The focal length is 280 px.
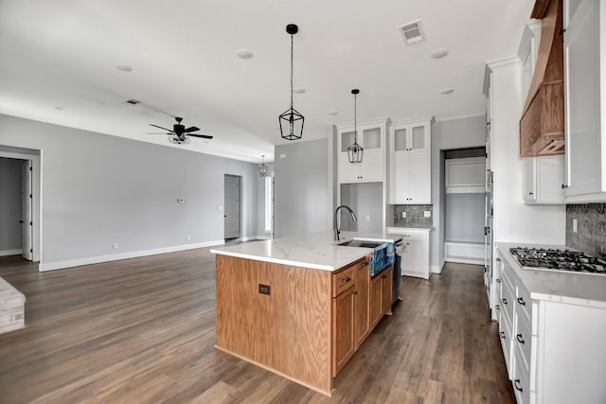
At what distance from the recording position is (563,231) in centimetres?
285

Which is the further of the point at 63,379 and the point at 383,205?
the point at 383,205

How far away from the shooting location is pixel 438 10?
2.28m

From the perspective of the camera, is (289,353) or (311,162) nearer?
(289,353)

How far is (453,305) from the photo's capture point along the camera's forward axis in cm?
363

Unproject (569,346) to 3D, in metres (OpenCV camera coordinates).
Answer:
(1.21, 0.66, 1.28)

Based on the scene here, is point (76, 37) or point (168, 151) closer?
point (76, 37)

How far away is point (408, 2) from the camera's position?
2.19m

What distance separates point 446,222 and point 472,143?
2.06 m

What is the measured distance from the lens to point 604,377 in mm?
1214

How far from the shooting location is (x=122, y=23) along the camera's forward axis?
2.43 meters

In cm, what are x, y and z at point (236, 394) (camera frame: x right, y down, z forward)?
(-46, 132, 194)

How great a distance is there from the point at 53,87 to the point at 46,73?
0.51 m

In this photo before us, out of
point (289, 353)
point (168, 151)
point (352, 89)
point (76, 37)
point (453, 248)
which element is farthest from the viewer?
point (168, 151)

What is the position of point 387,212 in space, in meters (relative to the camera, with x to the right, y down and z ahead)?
(1.57, 0.19, 5.23)

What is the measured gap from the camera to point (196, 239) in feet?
27.2

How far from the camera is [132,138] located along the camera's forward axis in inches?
263

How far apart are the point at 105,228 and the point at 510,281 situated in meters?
7.18

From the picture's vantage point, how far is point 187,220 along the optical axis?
803cm

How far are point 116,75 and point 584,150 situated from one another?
14.5 feet

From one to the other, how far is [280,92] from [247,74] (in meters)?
0.67

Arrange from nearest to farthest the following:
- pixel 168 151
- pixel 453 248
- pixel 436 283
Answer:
pixel 436 283 → pixel 453 248 → pixel 168 151

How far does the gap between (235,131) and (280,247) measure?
4.29 metres
